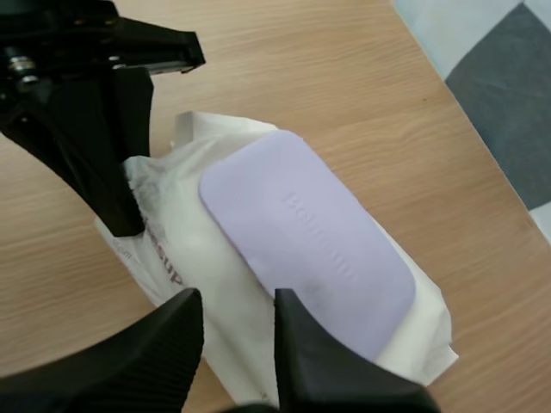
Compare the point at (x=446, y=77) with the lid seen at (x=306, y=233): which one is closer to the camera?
lid seen at (x=306, y=233)
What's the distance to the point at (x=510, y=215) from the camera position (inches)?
11.5
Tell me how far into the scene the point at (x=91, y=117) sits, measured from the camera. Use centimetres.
13.8
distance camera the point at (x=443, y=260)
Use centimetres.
26.5
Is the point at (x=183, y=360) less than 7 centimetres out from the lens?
No
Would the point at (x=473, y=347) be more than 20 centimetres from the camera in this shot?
Yes
